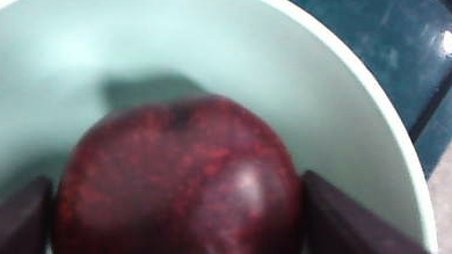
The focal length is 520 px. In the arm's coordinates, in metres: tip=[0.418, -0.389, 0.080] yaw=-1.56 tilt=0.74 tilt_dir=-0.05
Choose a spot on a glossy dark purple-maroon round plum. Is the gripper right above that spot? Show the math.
Glossy dark purple-maroon round plum: at (177, 232)
Spot straight below the gripper: (182, 188)
Error right in the image ≈ -0.002 m
Error up in the image ≈ -0.011 m
Image right, in the arm's axes = (cos(yaw), sin(yaw)) = (cos(-1.56), sin(-1.56)) = (0.011, -1.000)
Image up, in the arm's axes = (-sin(yaw), cos(yaw)) = (1.000, 0.011)
Move = error right · image right + error up · image up = -0.002 · (0.011, -1.000) + (-0.011) · (1.000, 0.011) = (-0.011, 0.002) m
Target = tip + move = (0.418, -0.389) + (-0.011, 0.002) = (0.407, -0.387) m
Distance to move = √((-0.011)² + 0.002²) = 0.011 m
Lined up (within 0.02 m)? 0.011 < 0.02, so yes
